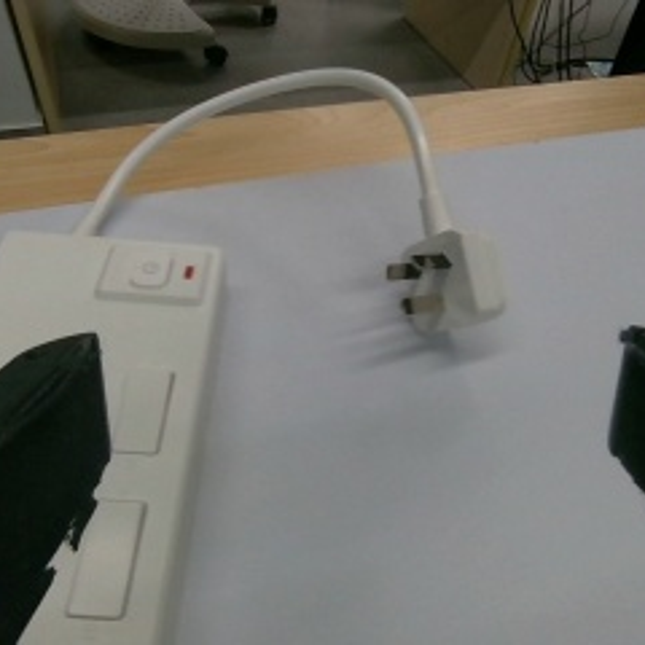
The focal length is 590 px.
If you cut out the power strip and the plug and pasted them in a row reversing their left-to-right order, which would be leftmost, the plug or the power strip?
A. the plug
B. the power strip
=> A
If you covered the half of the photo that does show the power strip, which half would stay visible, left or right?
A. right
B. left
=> A
